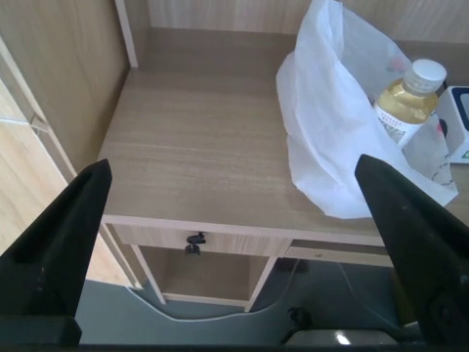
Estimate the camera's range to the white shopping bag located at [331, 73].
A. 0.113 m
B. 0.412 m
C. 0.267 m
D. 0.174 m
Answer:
B. 0.412 m
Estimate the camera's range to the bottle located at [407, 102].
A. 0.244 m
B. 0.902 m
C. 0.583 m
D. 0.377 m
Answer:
D. 0.377 m
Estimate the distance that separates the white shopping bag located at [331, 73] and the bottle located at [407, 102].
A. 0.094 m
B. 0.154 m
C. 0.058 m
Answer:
A. 0.094 m
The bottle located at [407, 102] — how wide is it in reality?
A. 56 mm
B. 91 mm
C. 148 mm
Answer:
A. 56 mm
